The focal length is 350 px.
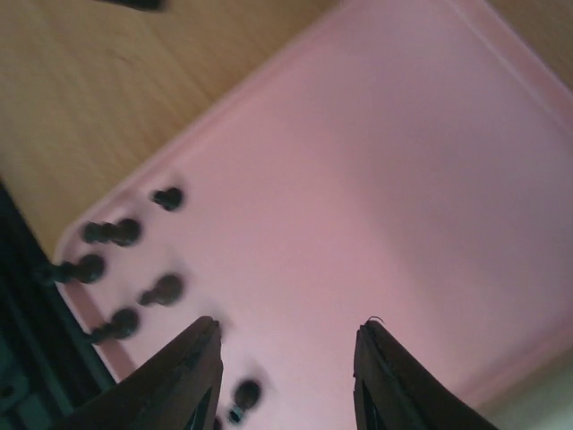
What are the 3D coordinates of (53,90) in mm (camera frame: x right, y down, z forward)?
(-166, -88, 246)

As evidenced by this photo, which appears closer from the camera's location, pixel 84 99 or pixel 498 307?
pixel 498 307

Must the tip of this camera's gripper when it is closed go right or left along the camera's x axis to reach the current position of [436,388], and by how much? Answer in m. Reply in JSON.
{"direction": "right", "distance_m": 0.024}

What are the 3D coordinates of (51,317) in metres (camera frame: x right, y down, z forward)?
(-0.173, 0.076, 0.255)

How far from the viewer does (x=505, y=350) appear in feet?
0.626

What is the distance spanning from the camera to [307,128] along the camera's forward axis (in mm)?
215

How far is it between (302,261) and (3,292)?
0.712 feet

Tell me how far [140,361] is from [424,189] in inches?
8.17

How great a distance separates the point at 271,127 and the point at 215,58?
62mm

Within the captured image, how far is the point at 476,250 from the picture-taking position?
7.74 inches

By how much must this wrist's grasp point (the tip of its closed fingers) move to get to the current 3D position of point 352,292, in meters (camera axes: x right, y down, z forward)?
(0.037, 0.012, 0.111)

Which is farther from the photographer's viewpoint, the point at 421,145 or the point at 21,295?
the point at 21,295

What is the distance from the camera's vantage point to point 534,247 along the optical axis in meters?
0.192

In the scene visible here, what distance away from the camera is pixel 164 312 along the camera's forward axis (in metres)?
0.224

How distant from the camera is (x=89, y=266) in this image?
0.223m

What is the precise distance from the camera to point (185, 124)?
0.230 meters

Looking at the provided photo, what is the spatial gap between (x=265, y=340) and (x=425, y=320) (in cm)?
9.5

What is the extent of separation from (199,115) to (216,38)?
52 mm

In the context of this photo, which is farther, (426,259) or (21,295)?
(21,295)

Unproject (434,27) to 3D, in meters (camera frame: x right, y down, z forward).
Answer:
(0.087, -0.111, 0.206)

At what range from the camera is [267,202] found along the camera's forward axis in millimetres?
217

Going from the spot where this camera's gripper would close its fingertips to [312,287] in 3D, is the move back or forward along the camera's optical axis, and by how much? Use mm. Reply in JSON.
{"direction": "forward", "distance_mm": 115}

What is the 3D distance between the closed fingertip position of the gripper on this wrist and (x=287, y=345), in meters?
0.124

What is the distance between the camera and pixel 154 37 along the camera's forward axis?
23.6 cm

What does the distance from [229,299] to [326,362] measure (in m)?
0.069
